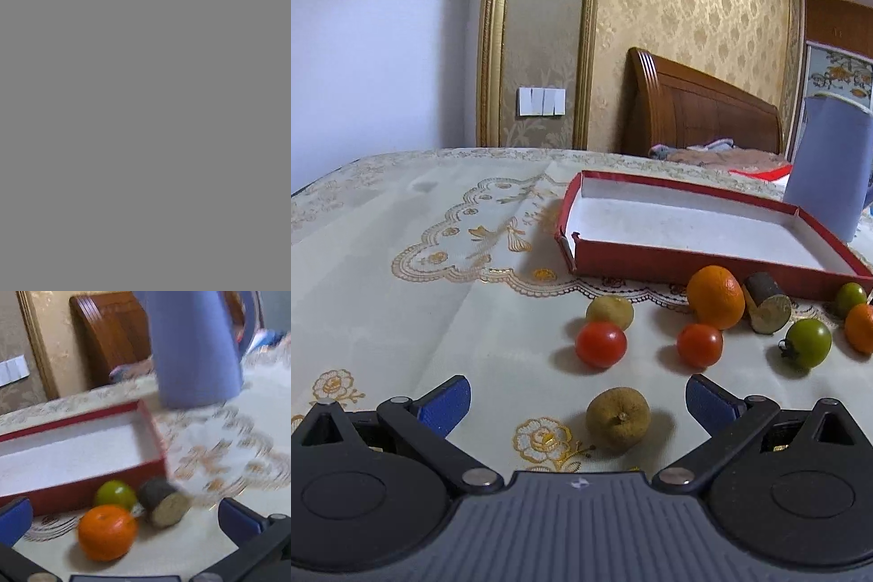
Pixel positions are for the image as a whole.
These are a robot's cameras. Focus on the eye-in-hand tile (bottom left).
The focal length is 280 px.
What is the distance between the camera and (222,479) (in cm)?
25.7

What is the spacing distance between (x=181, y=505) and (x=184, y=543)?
0.100ft

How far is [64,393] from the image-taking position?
1275mm

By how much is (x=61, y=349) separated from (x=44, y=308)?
217mm

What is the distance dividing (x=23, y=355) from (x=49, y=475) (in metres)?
0.92

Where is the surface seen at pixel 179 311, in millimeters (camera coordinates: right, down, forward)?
(55, -192, 404)

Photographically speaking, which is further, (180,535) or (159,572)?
(180,535)

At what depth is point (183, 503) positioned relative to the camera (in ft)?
0.70

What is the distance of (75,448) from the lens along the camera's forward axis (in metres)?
0.39

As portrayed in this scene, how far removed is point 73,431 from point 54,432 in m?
0.03

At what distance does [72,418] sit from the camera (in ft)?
1.39

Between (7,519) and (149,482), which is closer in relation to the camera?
(7,519)

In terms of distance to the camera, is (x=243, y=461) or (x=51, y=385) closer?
(x=243, y=461)

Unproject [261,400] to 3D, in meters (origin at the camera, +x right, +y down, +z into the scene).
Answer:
(0.182, -0.055, 0.414)

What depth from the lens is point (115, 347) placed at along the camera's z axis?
1326 millimetres

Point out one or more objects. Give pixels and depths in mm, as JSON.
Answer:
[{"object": "small orange mandarin", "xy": [107, 532], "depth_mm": 187}]

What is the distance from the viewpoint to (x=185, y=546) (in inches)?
7.66

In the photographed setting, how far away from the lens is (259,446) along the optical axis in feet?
0.97
